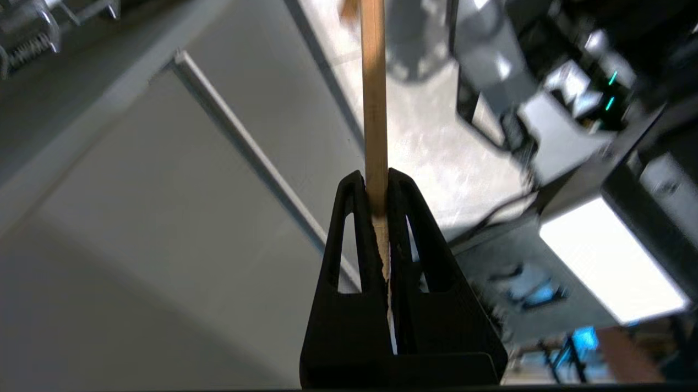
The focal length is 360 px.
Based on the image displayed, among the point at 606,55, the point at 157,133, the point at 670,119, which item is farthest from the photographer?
the point at 606,55

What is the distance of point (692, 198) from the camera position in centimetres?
24.6

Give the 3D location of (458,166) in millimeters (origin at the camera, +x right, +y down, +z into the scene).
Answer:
(317, -84, 1030)

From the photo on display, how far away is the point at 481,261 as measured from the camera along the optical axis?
362 millimetres

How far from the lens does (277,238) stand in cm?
51.7

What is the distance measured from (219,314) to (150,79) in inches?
10.40

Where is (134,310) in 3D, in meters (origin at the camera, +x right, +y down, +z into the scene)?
(-0.186, 0.100, 0.306)

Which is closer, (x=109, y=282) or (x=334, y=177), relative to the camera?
(x=109, y=282)

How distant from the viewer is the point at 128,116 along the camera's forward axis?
0.344m

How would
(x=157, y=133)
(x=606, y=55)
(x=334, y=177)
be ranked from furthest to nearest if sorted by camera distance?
(x=334, y=177) > (x=606, y=55) > (x=157, y=133)

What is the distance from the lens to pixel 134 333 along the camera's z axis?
0.301 meters

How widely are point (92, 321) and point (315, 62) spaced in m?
0.659

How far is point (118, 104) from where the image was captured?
337 mm

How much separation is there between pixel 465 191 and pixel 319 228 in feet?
2.045

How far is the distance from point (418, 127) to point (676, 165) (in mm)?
731

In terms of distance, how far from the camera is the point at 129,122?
0.344 metres

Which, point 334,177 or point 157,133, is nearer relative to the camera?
point 157,133

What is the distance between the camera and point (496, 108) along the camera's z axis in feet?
1.962

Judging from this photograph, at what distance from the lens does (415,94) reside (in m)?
0.887

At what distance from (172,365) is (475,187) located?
3.105 feet

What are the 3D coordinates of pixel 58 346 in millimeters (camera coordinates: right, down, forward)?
(-207, 108, 250)

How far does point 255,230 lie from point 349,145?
0.450 m
